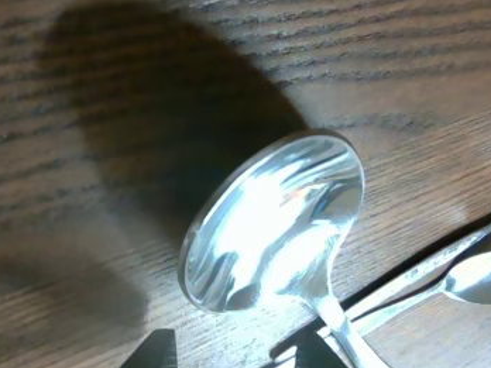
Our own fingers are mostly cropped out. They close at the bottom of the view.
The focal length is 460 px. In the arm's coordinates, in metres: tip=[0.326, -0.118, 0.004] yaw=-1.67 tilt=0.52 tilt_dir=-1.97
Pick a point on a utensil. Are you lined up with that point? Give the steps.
Utensil: at (229, 258)
Where the gripper would land: (202, 310)
Gap right in the image ≈ 0.003 m
Gap up in the image ≈ 0.019 m
Image right, in the arm's axes = (cos(yaw), sin(yaw)) = (cos(-1.67), sin(-1.67)) = (-0.099, -0.995)
Image up, in the arm's axes = (-sin(yaw), cos(yaw)) = (0.995, -0.099)
Move = gap right × image right + gap up × image up = 0.003 × (-0.099, -0.995) + 0.019 × (0.995, -0.099) = (0.019, -0.005) m
Goal = tip + move = (0.326, -0.118) + (0.019, -0.005) = (0.345, -0.123) m
Length of the move = √(0.019² + (-0.005)²) = 0.01965 m
Lined up (within 0.02 m)? 0.01965 < 0.02, so yes
